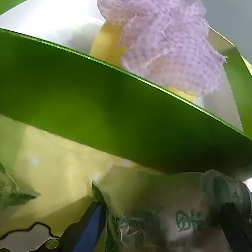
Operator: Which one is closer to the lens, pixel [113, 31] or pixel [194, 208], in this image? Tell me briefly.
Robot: Pretty sure it's pixel [194, 208].
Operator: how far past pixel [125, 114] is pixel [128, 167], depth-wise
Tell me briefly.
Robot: Depth difference is 0.033 metres.
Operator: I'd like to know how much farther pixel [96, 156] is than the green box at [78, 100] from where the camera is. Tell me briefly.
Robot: Looks like 0.032 metres.
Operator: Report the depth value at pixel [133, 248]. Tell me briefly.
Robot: 0.092 metres, roughly.
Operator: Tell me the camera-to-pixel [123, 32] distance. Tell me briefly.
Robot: Roughly 0.119 metres from the viewpoint.
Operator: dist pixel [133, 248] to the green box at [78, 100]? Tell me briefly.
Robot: Close to 0.089 metres.
